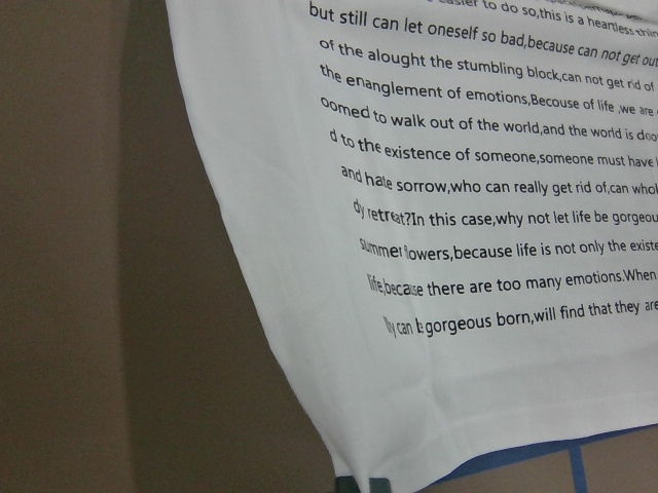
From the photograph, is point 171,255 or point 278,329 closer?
point 278,329

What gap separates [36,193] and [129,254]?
5.4 centimetres

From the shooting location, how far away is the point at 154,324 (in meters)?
0.248

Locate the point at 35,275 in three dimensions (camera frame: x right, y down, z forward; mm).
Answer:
(-145, 13, 236)

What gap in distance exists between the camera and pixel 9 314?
9.03 inches

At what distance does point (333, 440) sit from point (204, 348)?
0.096 meters

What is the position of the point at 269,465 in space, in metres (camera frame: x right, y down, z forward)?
(-0.032, 0.115, 0.253)

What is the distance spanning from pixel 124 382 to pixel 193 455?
0.051 m

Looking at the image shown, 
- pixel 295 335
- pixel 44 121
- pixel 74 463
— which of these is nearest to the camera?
pixel 295 335

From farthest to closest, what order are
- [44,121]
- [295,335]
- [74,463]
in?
1. [44,121]
2. [74,463]
3. [295,335]

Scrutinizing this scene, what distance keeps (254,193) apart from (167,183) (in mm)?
70

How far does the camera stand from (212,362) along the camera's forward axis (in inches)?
9.95

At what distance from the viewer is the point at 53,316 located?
23.5 cm

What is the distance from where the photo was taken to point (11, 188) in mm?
239

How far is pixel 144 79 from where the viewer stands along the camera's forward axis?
0.881 ft

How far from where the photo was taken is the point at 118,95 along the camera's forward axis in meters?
0.263

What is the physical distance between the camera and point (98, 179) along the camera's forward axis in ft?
0.826

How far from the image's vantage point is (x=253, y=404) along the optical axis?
25.6cm

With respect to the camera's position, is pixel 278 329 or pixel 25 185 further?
pixel 25 185

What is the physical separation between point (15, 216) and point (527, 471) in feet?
1.018

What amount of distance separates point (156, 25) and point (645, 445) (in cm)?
39.9

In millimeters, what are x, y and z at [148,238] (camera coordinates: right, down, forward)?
(-96, -6, 254)
